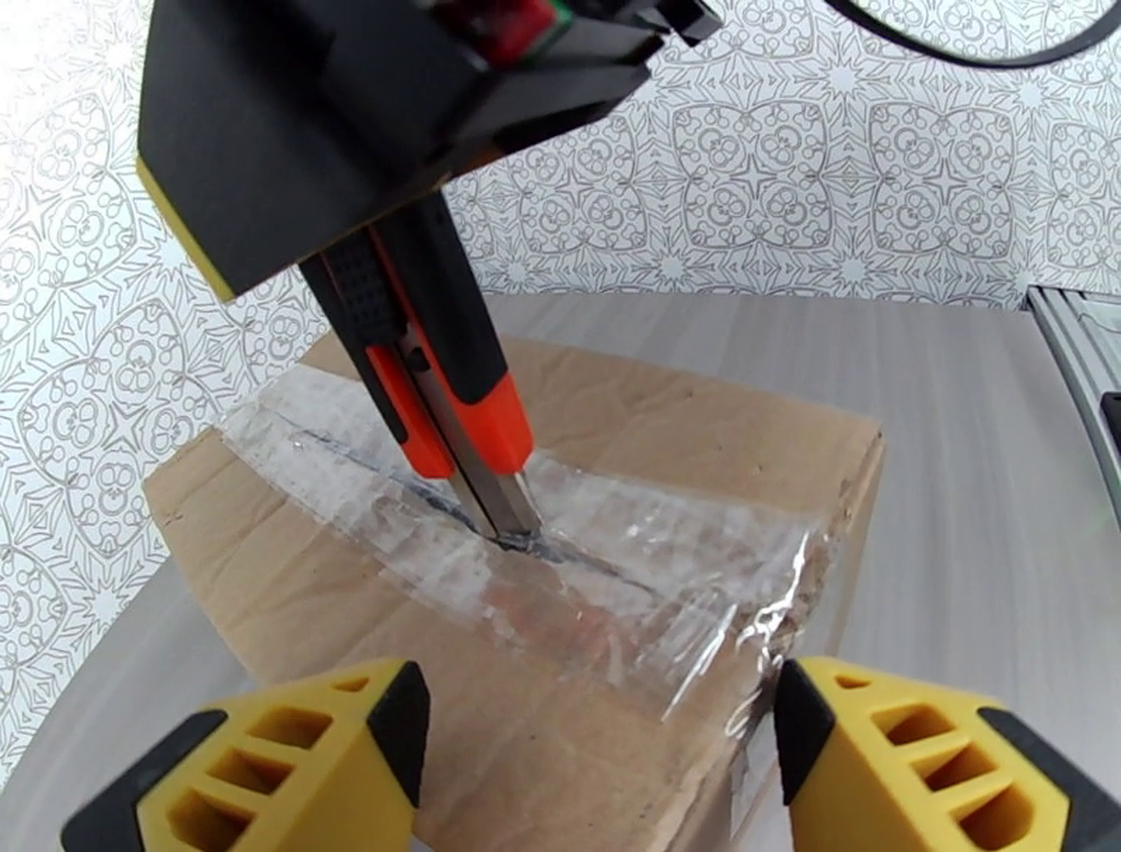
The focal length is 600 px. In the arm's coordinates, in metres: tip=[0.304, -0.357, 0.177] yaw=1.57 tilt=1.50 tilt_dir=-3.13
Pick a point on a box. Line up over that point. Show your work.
Box: at (551, 758)
Spot straight below the gripper: (601, 696)
Offset right in the picture ≈ -0.010 m
Offset up in the picture ≈ -0.007 m
Picture right, in the arm's axes = (cos(yaw), sin(yaw)) = (cos(1.57), sin(1.57)) = (0.001, 1.000)
Picture up, in the arm's axes = (-sin(yaw), cos(yaw)) = (-1.000, 0.001)
Move = offset right · picture right + offset up · picture up = -0.010 · (0.001, 1.000) + (-0.007) · (-1.000, 0.001) = (0.007, -0.010) m
Goal = tip + move = (0.304, -0.357) + (0.007, -0.010) = (0.311, -0.367) m
Length of the move = √(0.007² + (-0.010)²) = 0.012 m
Already lined up (within 0.02 m)? 0.012 < 0.02, so yes
